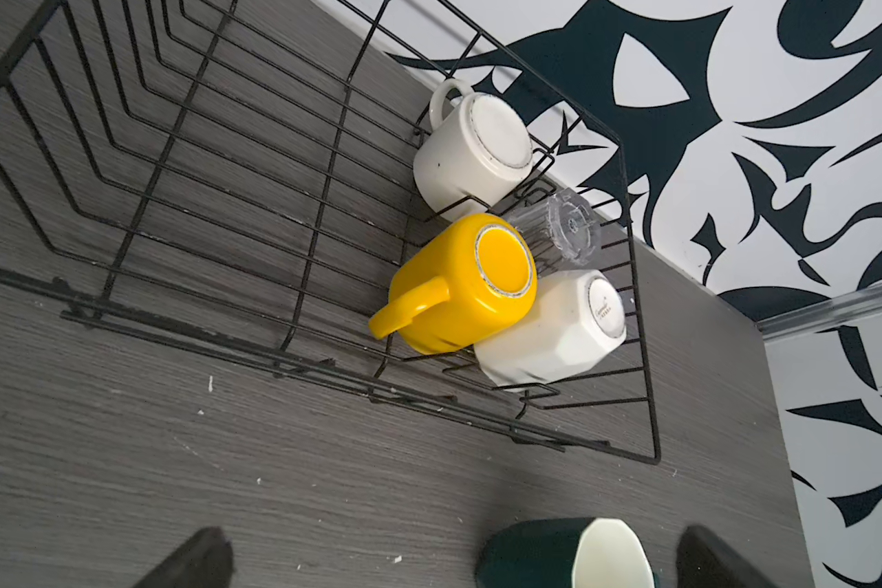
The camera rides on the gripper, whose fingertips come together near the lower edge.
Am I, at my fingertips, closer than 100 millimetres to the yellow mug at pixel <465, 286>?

No

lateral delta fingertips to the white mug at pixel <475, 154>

25 millimetres right

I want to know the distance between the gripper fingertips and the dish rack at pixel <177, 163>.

332 millimetres

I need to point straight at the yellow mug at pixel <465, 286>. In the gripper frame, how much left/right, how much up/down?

14 millimetres right / 39 millimetres down

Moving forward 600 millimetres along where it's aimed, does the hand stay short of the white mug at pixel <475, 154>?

No

